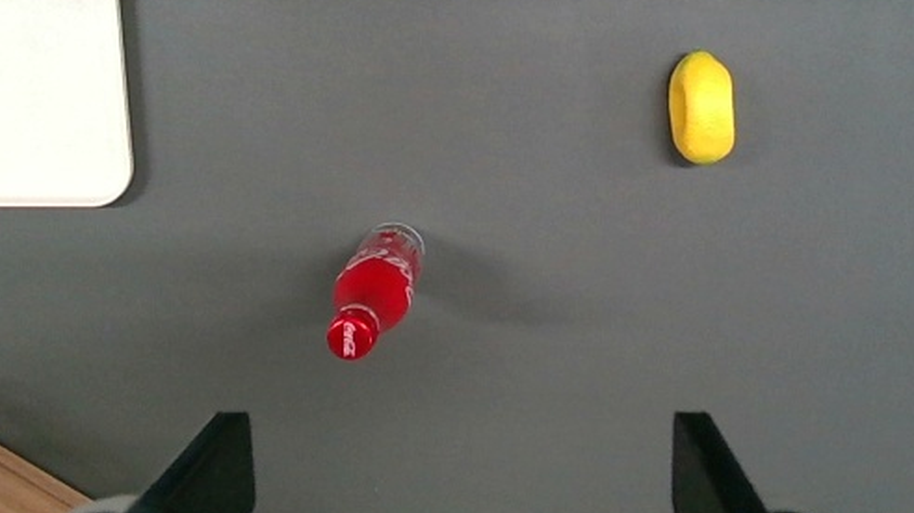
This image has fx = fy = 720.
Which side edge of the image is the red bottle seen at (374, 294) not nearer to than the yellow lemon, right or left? Right
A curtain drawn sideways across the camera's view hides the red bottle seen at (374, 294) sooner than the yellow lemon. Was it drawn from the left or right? Left
